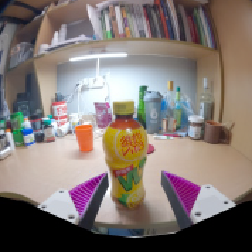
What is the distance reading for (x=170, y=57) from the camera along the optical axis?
0.764 m

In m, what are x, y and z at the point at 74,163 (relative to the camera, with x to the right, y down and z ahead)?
(-0.177, 0.126, 0.381)

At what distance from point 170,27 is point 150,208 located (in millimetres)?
694

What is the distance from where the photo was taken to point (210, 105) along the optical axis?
548 millimetres

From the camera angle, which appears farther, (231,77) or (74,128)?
(74,128)

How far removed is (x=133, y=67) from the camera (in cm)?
80.6

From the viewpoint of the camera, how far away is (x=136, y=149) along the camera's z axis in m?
0.162

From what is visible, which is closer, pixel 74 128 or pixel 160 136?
pixel 160 136

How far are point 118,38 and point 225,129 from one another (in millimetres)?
672

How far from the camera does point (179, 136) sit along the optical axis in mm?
579

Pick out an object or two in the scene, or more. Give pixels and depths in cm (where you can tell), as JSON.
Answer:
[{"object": "yellow drink bottle", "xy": [126, 159], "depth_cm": 16.1}, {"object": "wooden desk", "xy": [33, 173]}, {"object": "orange cup", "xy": [84, 136], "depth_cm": 44.3}, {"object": "bookshelf", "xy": [146, 22], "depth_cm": 43.5}]

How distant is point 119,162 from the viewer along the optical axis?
16.5cm

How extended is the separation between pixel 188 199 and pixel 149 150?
0.384 meters

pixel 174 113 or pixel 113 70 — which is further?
pixel 113 70

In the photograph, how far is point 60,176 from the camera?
307 millimetres

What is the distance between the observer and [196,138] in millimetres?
525

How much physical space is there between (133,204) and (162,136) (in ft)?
1.438

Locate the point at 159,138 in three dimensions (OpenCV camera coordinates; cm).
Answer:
(15.8, 5.8, 57.4)
